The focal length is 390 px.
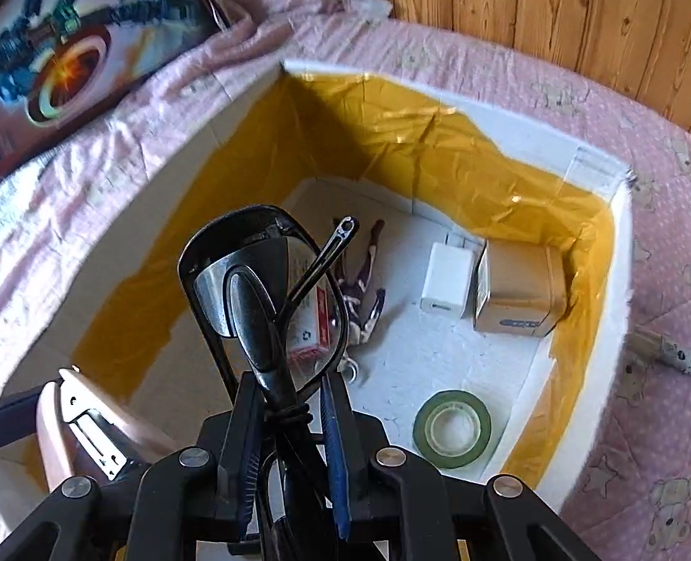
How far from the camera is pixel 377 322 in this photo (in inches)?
10.14

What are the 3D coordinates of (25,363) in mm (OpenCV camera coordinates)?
(-154, 41, 138)

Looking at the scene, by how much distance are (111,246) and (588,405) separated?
22.7cm

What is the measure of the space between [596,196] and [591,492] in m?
0.182

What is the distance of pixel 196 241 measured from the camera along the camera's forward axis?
0.126 m

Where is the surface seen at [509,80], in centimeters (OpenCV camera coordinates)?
(19.9, -22.9, 38.0)

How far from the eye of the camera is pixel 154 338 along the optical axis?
0.737 ft

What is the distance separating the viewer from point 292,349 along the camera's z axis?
11.8 cm

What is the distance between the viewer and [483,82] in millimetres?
381

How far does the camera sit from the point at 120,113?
1.368 ft

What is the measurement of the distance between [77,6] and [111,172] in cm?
31.4

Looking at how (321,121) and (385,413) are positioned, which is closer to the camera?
(385,413)

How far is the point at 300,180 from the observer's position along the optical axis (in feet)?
1.008

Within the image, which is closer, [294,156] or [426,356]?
[426,356]

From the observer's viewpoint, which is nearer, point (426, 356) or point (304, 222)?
point (426, 356)

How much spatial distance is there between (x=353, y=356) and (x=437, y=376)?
0.056 metres

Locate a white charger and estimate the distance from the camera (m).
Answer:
(445,278), 0.247 m

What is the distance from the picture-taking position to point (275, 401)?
0.111 meters

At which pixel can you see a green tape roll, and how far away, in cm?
(454,429), 21.7 cm

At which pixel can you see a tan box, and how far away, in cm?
(520,291), 21.1 cm
